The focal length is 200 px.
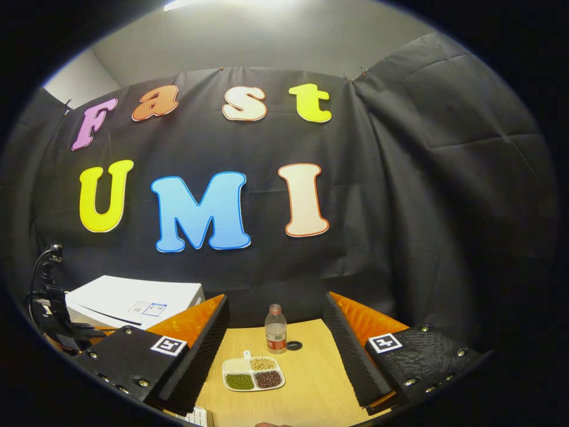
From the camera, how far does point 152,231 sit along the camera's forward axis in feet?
1.824

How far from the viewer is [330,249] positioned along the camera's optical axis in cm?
71.2

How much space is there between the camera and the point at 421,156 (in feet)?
1.797

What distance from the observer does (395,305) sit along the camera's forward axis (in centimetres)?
63.1

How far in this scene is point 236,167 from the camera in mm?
655

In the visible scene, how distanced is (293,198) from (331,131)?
1.321ft

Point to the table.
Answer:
(308,391)

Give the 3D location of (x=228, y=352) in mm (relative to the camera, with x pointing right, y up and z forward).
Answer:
(-168, -496, 421)

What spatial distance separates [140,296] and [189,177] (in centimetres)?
48.1

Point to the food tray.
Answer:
(252,373)

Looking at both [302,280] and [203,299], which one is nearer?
[203,299]

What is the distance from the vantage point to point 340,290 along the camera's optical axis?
0.694m

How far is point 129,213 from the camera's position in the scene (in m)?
0.526

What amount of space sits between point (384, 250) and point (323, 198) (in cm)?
35.4

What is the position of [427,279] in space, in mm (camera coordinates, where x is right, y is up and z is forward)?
(549, -278, 526)

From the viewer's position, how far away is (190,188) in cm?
60.7

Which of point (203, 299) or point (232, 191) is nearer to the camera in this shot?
point (203, 299)

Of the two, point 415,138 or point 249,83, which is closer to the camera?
point 415,138

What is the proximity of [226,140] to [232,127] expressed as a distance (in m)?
0.072
